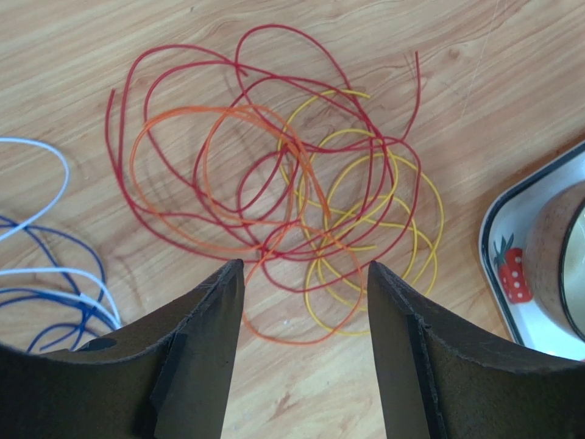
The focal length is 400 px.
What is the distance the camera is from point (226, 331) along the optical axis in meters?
0.12

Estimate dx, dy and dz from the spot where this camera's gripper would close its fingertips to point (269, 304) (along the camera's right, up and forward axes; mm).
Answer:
(-21, -39, 129)

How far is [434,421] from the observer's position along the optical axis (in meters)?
0.07

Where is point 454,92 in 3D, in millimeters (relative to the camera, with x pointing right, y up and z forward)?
(125, 98, 301)

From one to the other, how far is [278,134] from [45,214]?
5.97 inches

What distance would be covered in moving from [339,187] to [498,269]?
15.0 cm

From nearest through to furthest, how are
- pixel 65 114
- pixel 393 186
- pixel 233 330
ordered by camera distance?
pixel 233 330 < pixel 65 114 < pixel 393 186

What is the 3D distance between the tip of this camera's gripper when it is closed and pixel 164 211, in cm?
14.1

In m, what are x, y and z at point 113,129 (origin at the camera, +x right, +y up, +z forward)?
(-0.110, 0.055, 0.247)

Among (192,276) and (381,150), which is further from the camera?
(381,150)

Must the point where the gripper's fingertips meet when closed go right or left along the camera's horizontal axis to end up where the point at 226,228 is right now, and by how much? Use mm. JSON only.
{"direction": "left", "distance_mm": 48}

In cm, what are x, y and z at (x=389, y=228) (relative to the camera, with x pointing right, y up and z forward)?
(7.3, -0.7, 29.5)

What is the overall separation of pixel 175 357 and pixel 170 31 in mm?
234

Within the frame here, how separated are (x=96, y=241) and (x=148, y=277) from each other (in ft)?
0.13

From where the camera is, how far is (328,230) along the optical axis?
0.930 feet

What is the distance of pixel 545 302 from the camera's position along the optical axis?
27.3 cm

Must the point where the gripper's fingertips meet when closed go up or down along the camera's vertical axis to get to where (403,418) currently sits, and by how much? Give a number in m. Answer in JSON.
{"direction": "down", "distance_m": 0.028}

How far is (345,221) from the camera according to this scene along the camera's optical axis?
0.29 metres

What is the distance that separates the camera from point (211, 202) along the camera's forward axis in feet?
0.86

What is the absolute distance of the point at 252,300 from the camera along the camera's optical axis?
27.5 cm

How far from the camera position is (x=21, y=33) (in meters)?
0.23

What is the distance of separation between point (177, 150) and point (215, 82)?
0.05m

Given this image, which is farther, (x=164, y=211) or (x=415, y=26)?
(x=415, y=26)

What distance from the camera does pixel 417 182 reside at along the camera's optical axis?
0.29 metres

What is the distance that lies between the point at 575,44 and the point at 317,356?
33.6cm

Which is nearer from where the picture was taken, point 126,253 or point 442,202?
point 126,253

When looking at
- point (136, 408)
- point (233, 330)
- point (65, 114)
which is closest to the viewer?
point (136, 408)
